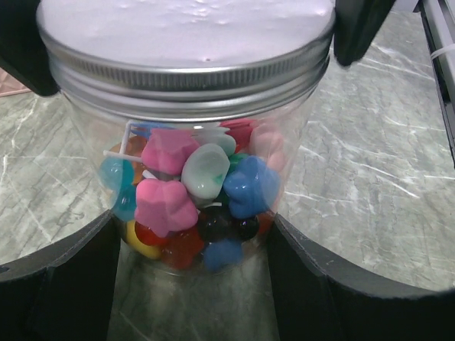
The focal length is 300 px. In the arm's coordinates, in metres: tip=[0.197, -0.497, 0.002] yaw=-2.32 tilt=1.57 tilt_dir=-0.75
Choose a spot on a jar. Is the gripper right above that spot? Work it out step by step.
Jar: at (189, 93)
Spot straight below the gripper: (197, 221)
Gap right in the image: about 0.001 m
Gap up in the image: about -0.028 m (measured in the arm's xy plane; from this camera angle, the point appears above the landing spot)
Image right, in the arm's axes = (cos(yaw), sin(yaw)) = (cos(-2.32), sin(-2.32)) = (-0.681, -0.732)
Image up, in the arm's axes = (-sin(yaw), cos(yaw)) = (0.732, -0.681)
Move = gap right * image right + gap up * image up = 0.001 * (-0.681, -0.732) + (-0.028) * (0.732, -0.681) = (-0.021, 0.018) m
New position = tip + move = (0.197, -0.497) + (-0.021, 0.018) = (0.176, -0.479) m
Distance to move = sqrt((-0.021)^2 + 0.018^2) = 0.028 m
Lined up (within 0.02 m)? 0.028 >= 0.02, so no
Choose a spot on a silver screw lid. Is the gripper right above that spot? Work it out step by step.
Silver screw lid: at (168, 60)
Spot straight below the gripper: (197, 221)
Gap right in the image: about -0.003 m
Gap up in the image: about -0.023 m (measured in the arm's xy plane; from this camera angle, the point appears above the landing spot)
Image right, in the arm's axes = (cos(yaw), sin(yaw)) = (cos(-2.32), sin(-2.32)) = (-0.681, -0.732)
Image up, in the arm's axes = (-sin(yaw), cos(yaw)) = (0.732, -0.681)
Move = gap right * image right + gap up * image up = -0.003 * (-0.681, -0.732) + (-0.023) * (0.732, -0.681) = (-0.015, 0.018) m
New position = tip + move = (0.197, -0.497) + (-0.015, 0.018) = (0.182, -0.479) m
Distance to move = sqrt((-0.015)^2 + 0.018^2) = 0.023 m
Lined up (within 0.02 m)? 0.023 >= 0.02, so no
